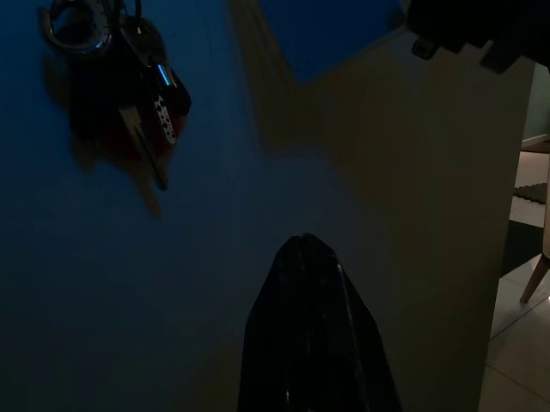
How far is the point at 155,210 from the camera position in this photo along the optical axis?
0.17 meters

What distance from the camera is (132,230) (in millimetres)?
168

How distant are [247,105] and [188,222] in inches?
2.83

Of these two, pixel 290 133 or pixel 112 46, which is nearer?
pixel 112 46

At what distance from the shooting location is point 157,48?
0.14 m

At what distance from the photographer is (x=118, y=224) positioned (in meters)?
0.16

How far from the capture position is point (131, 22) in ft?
0.45

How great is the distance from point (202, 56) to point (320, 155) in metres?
0.09

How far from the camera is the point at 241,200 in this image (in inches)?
7.87

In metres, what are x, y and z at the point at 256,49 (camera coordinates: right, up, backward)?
(-0.010, 0.086, -0.186)

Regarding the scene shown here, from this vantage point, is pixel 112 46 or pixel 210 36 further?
pixel 210 36

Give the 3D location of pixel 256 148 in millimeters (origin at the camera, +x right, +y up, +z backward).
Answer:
(-10, 34, -198)

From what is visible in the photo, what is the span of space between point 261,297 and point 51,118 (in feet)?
0.39

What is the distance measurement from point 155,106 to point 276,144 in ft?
0.26

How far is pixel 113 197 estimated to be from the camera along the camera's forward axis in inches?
6.28

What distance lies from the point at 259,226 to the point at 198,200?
1.69 inches

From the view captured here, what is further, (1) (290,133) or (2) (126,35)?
(1) (290,133)

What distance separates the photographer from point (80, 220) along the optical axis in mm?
154

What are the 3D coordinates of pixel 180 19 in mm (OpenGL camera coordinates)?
(-44, 89, -161)

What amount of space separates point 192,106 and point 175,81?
0.03 metres

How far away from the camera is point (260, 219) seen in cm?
21.0
